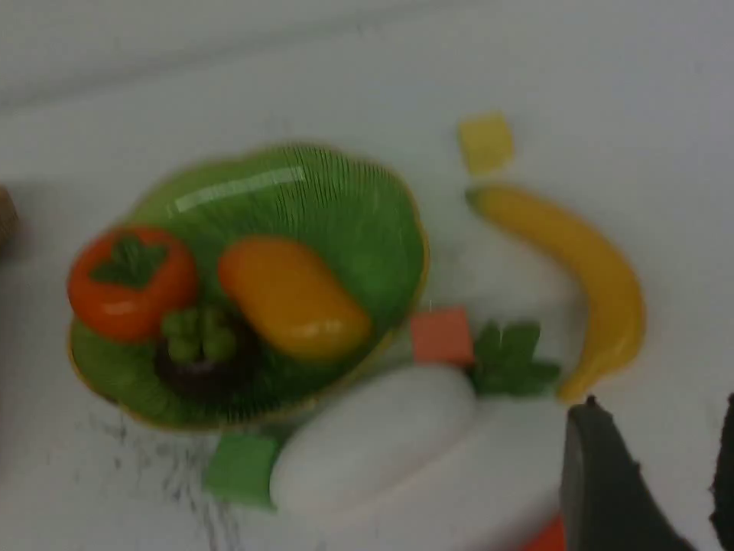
which of pixel (89, 186) and pixel (183, 366) does the camera see from farther away -> pixel (89, 186)
i need the depth for pixel (410, 524)
Measure in centimeters. Number only. -> 38
For pixel (659, 82) and pixel (637, 213), whose distance to the camera is larger? -> pixel (659, 82)
From where this photo was taken, how far away is pixel (375, 146) in centimeters? Number only. -> 57
Q: distance between pixel (410, 524) and pixel (659, 82) in centimeters? Number only. -> 39
